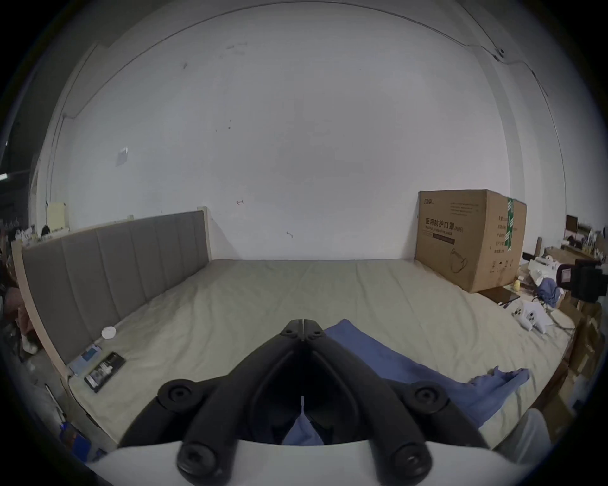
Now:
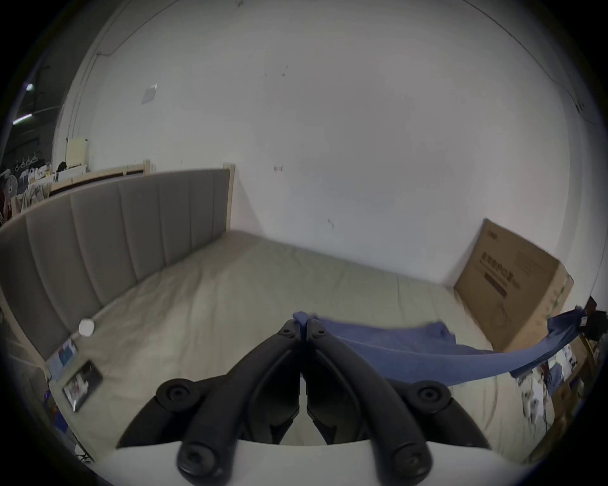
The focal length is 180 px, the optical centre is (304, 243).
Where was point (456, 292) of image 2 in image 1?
[416, 261]
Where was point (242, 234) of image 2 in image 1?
[222, 260]
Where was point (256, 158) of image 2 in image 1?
[222, 197]
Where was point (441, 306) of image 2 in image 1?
[399, 272]
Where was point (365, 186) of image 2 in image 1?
[307, 199]
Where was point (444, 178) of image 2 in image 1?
[369, 173]
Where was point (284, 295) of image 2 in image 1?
[261, 287]
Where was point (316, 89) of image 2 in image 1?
[256, 134]
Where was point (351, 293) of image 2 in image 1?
[314, 278]
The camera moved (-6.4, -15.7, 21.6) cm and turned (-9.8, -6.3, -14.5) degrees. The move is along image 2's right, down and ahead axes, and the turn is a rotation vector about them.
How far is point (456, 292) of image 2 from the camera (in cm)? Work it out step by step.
Match in image 1: (416, 261)
Lens distortion: too large to triangulate
Estimated depth: about 84.1 cm
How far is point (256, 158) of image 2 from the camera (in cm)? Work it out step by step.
Match in image 1: (222, 197)
Lens distortion: too large to triangulate
Estimated depth: about 88.5 cm
